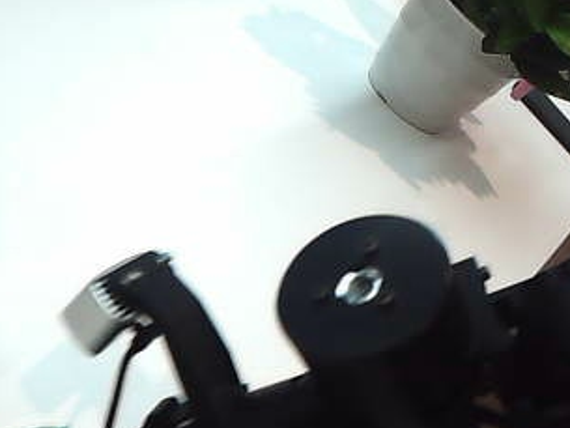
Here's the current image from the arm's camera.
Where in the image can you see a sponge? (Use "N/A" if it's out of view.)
N/A

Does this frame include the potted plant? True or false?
True

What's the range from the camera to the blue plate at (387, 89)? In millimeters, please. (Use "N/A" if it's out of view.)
N/A

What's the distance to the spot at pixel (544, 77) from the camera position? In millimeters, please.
873 millimeters

